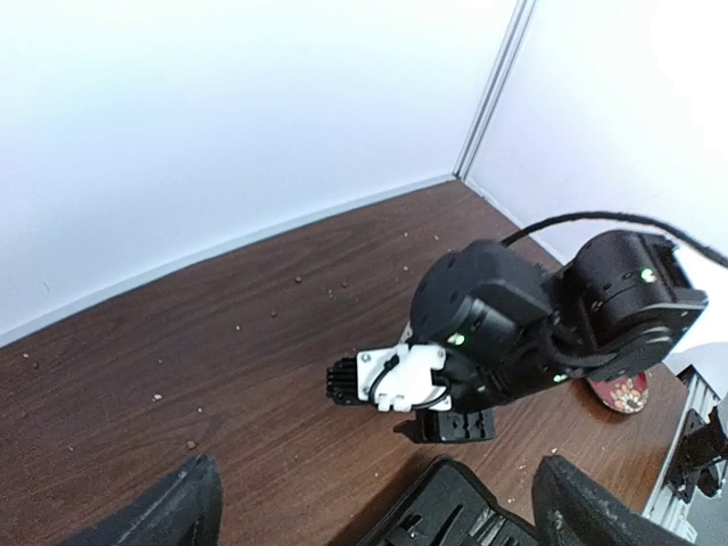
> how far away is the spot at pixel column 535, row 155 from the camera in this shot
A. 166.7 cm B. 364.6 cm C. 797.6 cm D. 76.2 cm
D. 76.2 cm
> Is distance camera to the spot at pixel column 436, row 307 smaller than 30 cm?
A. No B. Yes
B. Yes
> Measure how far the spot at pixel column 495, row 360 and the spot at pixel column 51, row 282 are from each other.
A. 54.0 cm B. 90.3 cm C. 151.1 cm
A. 54.0 cm
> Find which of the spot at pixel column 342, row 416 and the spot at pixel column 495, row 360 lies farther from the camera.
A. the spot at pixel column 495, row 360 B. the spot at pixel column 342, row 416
B. the spot at pixel column 342, row 416
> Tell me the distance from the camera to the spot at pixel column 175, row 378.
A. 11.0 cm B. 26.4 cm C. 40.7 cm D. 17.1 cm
C. 40.7 cm
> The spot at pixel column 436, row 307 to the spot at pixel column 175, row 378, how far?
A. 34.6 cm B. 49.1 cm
A. 34.6 cm
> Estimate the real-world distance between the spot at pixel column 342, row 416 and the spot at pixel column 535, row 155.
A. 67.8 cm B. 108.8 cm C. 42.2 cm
A. 67.8 cm
